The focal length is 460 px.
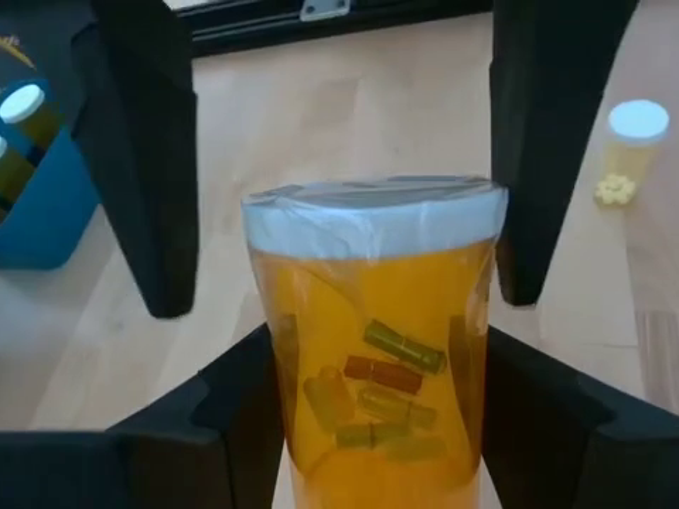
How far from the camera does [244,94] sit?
1.458ft

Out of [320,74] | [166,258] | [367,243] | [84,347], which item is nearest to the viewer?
[367,243]

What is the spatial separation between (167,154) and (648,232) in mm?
269

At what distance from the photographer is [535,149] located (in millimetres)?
72

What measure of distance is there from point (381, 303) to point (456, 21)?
1.360ft

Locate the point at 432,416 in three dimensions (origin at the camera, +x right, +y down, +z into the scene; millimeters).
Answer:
(15, 25, 72)

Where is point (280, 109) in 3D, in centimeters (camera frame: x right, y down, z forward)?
(-5.3, -13.1, 41.5)

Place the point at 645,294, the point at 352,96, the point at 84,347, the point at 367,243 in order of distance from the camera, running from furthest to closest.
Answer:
the point at 352,96, the point at 84,347, the point at 645,294, the point at 367,243

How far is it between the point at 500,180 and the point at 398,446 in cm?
4.9

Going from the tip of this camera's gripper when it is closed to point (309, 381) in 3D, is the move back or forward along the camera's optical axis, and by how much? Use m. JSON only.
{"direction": "back", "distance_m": 0.037}

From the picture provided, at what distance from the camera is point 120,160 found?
79mm

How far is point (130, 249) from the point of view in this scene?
0.082 m

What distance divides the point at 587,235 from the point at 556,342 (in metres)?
0.071

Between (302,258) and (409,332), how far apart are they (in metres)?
0.019

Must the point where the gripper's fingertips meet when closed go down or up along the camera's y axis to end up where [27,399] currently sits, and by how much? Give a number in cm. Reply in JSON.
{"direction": "down", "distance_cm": 8.5}

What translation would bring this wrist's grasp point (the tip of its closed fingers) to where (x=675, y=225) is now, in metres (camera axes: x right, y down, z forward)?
(0.180, -0.036, 0.147)

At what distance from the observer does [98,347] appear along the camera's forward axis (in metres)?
0.333

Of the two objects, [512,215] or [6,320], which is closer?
[512,215]

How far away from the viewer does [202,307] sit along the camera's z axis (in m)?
0.324

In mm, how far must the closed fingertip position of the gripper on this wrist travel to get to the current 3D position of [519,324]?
172

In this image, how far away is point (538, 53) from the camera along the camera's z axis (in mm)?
69

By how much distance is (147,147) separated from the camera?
8.4 centimetres

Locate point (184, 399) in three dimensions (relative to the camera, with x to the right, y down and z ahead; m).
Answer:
(-0.023, 0.021, 0.067)

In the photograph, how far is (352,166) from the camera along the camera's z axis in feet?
1.159

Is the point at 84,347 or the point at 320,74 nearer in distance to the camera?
the point at 84,347

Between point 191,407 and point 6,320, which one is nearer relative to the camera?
point 191,407

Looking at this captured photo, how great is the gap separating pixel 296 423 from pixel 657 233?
0.856ft
